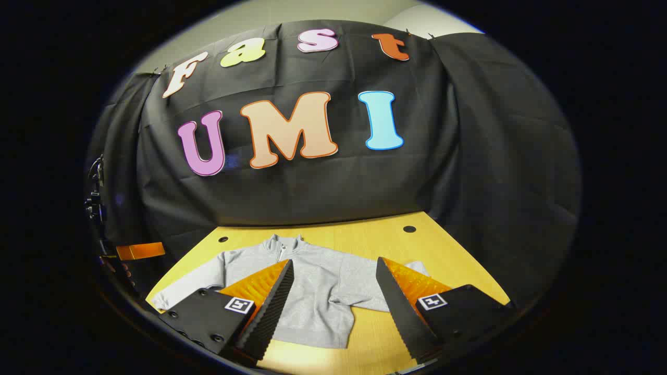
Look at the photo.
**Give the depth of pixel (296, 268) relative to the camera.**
approximately 461 mm

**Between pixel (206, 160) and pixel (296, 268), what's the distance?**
approximately 640 mm

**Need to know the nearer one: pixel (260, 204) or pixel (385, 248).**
pixel (385, 248)

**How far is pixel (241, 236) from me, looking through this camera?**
approximately 675 mm

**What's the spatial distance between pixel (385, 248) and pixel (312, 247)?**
approximately 257 mm

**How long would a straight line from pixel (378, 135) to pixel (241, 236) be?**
approximately 803 mm

